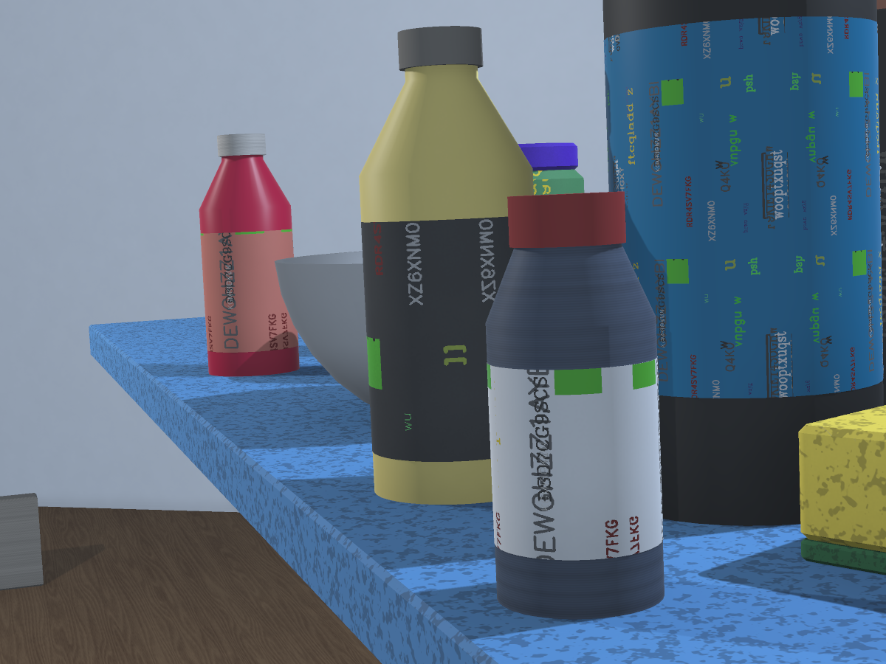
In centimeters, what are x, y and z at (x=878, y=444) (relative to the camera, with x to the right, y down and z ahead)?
(11.5, 3.0, 39.1)

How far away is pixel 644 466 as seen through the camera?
0.370m

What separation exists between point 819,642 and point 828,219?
157mm

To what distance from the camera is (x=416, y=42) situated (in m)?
0.512

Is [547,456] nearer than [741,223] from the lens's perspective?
Yes

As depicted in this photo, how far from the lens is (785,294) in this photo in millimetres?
450

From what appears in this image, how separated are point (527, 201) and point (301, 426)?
353 mm

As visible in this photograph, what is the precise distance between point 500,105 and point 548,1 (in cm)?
27.5

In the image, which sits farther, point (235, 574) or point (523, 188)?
point (235, 574)

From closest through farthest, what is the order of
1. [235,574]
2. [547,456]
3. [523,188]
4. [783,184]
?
1. [547,456]
2. [783,184]
3. [523,188]
4. [235,574]

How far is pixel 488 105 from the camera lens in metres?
0.517

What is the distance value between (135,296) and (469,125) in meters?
3.640

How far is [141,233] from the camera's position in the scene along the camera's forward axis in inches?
158.29

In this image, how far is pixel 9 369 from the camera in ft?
13.776

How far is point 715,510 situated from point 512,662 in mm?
144

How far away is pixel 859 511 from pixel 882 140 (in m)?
0.302

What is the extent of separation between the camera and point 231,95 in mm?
3894

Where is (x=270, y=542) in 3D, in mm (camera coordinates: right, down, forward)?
(-68, 83, 581)

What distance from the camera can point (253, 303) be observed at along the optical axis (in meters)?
0.908

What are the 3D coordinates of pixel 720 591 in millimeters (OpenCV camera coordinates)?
(73, 68, 386)

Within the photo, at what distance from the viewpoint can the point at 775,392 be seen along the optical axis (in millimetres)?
453

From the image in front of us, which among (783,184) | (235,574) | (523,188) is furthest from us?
(235,574)

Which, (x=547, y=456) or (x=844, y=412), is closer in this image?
(x=547, y=456)
